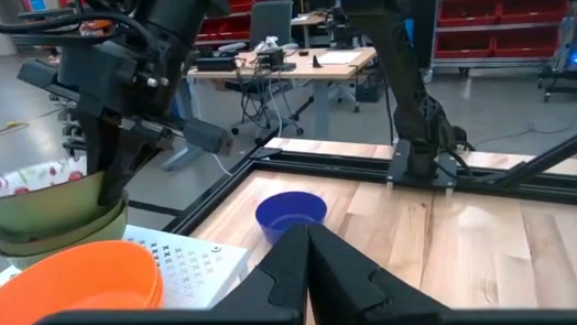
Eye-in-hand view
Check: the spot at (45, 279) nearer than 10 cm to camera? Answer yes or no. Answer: No
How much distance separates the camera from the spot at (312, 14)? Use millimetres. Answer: 4788 mm from the camera.
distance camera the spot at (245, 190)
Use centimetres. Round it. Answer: Close to 77 cm.
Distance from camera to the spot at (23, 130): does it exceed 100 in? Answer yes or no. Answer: Yes
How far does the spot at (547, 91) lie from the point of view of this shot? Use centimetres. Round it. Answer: About 383 cm from the camera.
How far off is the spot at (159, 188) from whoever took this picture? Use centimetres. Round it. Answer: Looks like 273 cm.
